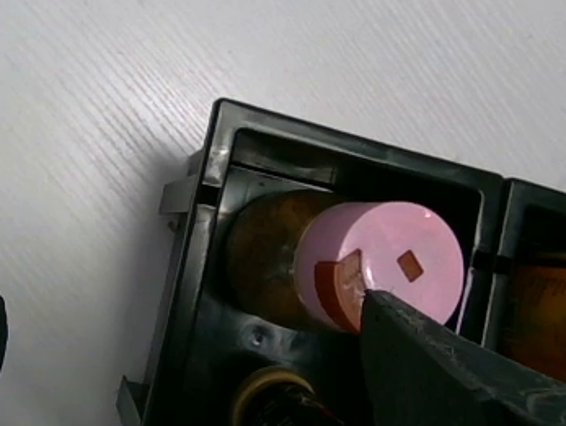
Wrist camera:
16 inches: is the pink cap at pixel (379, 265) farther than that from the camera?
nope
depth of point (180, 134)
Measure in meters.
roughly 0.299 meters
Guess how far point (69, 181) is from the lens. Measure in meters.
roughly 0.281 meters
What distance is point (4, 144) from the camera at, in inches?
roughly 10.7 inches
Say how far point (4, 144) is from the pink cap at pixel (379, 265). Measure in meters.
roughly 0.172 meters
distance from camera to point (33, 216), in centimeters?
roughly 27.5 centimeters
